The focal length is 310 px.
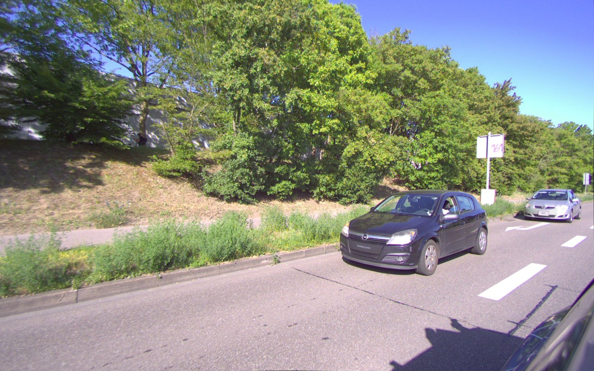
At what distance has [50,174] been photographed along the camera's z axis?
9472mm

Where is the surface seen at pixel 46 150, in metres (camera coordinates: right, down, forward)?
(-8.50, -1.06, 10.59)

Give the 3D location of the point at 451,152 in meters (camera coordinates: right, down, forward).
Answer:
(10.12, -1.80, 19.59)

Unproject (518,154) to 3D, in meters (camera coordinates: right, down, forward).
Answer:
(20.14, -2.36, 27.50)

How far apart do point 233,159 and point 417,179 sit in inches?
580

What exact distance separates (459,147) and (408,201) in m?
15.5

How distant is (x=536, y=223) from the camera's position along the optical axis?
41.8ft

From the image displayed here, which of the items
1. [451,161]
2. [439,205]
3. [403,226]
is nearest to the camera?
[403,226]

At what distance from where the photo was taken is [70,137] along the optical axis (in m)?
12.1

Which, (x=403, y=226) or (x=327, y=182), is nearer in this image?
(x=403, y=226)

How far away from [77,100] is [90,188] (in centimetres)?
288

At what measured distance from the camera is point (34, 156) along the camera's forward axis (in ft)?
33.0

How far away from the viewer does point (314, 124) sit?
11.2 m

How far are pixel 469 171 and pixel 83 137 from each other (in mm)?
28654

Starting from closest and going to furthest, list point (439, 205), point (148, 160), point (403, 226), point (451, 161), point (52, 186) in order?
point (403, 226) < point (439, 205) < point (52, 186) < point (148, 160) < point (451, 161)

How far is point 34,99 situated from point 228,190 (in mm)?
7125

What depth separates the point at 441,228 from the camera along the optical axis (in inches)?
220

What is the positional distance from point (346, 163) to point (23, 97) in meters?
12.3

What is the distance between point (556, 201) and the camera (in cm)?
1404

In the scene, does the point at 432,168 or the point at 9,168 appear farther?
the point at 432,168

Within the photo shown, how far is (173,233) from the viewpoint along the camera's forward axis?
628 centimetres

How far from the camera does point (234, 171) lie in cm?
1096
